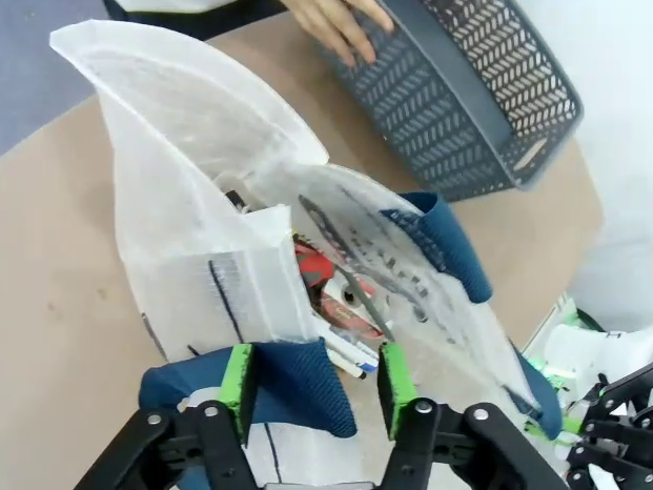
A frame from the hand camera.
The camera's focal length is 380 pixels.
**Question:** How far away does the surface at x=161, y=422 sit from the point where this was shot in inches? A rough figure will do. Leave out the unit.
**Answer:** 4

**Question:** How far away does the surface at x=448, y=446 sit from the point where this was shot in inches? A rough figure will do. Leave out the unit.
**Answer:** 4

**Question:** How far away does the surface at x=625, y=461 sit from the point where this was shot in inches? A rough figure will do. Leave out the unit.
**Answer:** 6

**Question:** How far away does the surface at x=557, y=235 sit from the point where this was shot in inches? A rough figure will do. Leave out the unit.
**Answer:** 23

